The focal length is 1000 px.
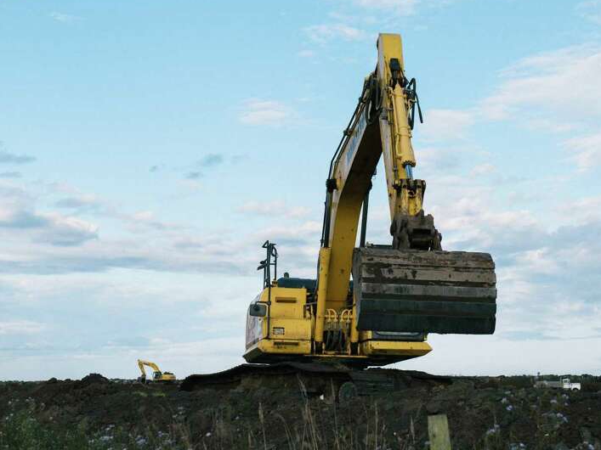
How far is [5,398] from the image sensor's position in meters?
25.0

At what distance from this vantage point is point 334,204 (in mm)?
20141

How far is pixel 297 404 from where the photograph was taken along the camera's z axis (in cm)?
1396

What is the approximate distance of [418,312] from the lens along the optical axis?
38.8ft

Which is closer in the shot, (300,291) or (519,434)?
(519,434)

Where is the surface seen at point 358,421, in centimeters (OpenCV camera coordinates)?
(70, 237, 1205)

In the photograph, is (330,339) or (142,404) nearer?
(142,404)

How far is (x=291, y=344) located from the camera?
2111cm

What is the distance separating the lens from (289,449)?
11.5 m

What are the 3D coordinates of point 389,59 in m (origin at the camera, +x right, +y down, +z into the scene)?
(1.50, -2.80, 16.71)

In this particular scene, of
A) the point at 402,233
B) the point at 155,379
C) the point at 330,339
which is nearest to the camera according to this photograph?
the point at 402,233

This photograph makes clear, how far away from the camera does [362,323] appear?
472 inches

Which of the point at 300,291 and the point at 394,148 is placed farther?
the point at 300,291

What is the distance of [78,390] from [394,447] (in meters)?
12.0

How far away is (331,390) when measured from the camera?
763 inches

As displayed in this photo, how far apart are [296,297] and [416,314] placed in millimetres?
9774

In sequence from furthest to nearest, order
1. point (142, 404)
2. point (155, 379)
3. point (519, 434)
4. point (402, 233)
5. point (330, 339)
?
1. point (155, 379)
2. point (330, 339)
3. point (142, 404)
4. point (402, 233)
5. point (519, 434)

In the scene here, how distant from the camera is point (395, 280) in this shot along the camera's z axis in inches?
462

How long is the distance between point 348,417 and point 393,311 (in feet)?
5.34

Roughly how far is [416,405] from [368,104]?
6.52m

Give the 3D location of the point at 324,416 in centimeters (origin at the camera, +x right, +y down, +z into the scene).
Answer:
(30, 243, 1269)

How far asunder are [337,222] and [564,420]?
1012 cm

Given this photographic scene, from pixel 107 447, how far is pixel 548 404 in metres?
4.89
